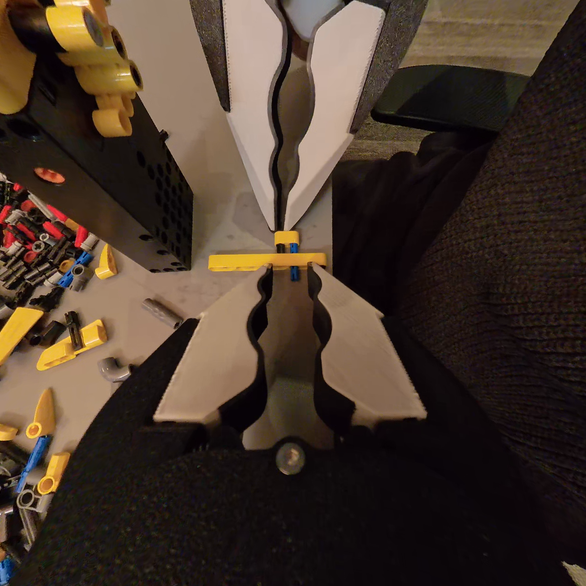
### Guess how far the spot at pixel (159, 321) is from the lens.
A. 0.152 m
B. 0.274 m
A

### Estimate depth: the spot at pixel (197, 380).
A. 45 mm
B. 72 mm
B

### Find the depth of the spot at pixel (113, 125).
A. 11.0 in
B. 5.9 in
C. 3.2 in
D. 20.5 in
C

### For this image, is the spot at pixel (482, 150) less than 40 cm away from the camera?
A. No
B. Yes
B

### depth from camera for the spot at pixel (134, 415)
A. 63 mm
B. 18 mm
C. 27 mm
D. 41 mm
A

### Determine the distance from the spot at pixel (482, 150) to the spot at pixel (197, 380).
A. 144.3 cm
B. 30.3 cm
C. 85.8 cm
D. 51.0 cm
B

